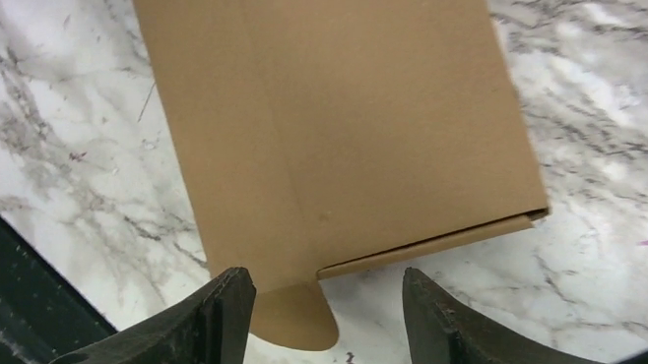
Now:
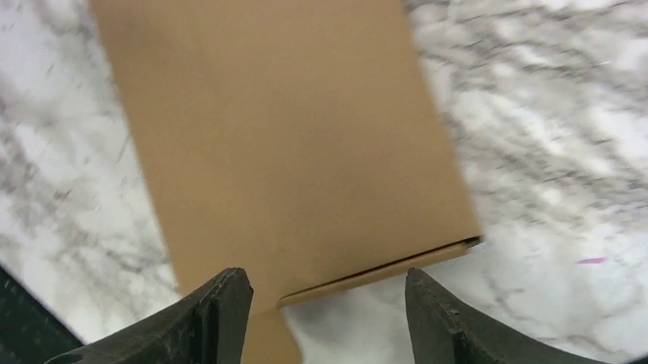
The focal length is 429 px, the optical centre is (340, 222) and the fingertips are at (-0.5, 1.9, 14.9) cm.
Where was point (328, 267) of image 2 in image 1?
[373, 237]
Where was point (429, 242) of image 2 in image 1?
[488, 214]
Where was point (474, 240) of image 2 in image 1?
[538, 213]
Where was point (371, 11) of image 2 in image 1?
out of view
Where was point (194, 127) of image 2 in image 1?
[230, 80]
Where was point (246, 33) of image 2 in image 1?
out of view
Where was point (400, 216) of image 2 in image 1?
[459, 184]
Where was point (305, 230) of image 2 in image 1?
[352, 196]
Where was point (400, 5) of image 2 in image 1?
out of view
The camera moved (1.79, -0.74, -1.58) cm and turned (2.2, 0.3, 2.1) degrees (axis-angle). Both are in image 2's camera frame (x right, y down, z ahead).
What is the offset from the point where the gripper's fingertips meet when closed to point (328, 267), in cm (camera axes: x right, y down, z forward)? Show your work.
Match in image 1: (373, 237)
Lens distortion: small
With the camera's turn undone = (373, 237) rotated by (-2.2, -0.3, -2.1) degrees = (372, 252)
Shift in x = 372 - 328 = 44 px
Pixels from centre = 372 - 340 = 32 px
Depth = (focal length × move right - pixels from centre × move ahead) / shift = (429 × 1.79 - 32 × (-1.58)) / 44 = (767.91 - (-50.56)) / 44 = 818.47 / 44 = 18.6 cm
Right of the camera = (x - centre x) × depth / focal length = (328 - 340) × 18.6 / 429 = -0.5 cm
Down from the camera = (y - centre y) × depth / focal length = (267 - 222) × 18.6 / 429 = 2.0 cm
Offset = (right, down, depth) - fingertips = (-0.5, 2.0, 18.6) - (-0.5, 1.9, 14.9) = (0.0, 0.1, 3.7) cm
Between the fingers? no
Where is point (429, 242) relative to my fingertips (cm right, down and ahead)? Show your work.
Match in image 1: (488, 214)
Lens distortion: small
With the camera's turn undone = (488, 214) rotated by (-2.2, -0.3, -2.1) degrees = (485, 225)
Shift in x = 485 - 429 = 56 px
Pixels from centre = 485 - 340 = 145 px
Depth = (focal length × move right - pixels from centre × move ahead) / shift = (429 × 1.79 - 145 × (-1.58)) / 56 = (767.91 - (-229.1)) / 56 = 997.01 / 56 = 17.8 cm
Right of the camera = (x - centre x) × depth / focal length = (429 - 340) × 17.8 / 429 = 3.7 cm
Down from the camera = (y - centre y) × depth / focal length = (242 - 222) × 17.8 / 429 = 0.8 cm
Offset = (right, down, depth) - fingertips = (3.7, 0.8, 17.8) - (-0.5, 1.9, 14.9) = (4.2, -1.1, 2.9) cm
Between the fingers? no
